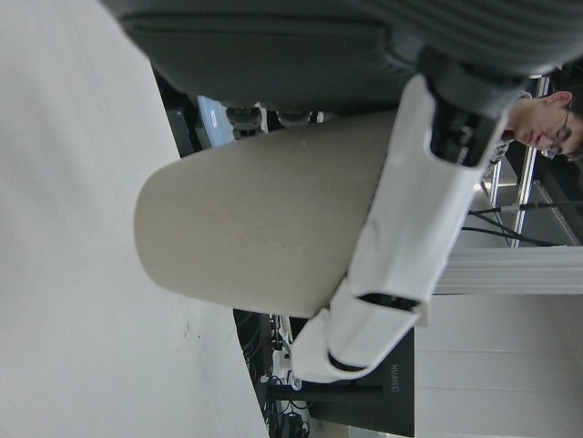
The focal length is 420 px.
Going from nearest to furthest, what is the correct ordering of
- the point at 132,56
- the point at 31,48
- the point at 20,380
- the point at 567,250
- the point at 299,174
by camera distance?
the point at 299,174, the point at 20,380, the point at 31,48, the point at 132,56, the point at 567,250

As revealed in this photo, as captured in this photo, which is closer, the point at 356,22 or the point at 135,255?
the point at 356,22

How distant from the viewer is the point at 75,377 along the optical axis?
1.196 ft

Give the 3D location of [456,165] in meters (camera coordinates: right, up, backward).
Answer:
(0.029, 0.009, -0.074)

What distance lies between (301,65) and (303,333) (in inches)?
2.86

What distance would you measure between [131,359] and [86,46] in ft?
1.036

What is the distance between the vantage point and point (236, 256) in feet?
0.386

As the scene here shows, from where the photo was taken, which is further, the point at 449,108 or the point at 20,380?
the point at 20,380

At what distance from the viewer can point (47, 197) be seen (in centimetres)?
34.2

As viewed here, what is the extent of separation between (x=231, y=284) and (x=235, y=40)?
0.070 m

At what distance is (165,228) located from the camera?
0.130m

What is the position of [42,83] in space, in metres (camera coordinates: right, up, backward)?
(-0.204, 0.108, -0.341)

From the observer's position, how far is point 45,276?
13.23 inches

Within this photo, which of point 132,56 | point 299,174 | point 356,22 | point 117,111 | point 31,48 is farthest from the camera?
point 132,56

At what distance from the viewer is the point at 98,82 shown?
0.411m

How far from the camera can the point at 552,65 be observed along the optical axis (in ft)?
0.209

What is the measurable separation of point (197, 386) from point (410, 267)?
58.5 cm

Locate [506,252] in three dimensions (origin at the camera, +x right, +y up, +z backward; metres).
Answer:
(0.278, -0.046, -0.549)

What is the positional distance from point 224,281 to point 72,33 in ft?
1.179

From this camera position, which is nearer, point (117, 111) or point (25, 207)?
point (25, 207)

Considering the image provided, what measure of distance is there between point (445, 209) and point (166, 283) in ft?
0.316

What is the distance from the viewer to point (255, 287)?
4.65 inches

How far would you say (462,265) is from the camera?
556 mm
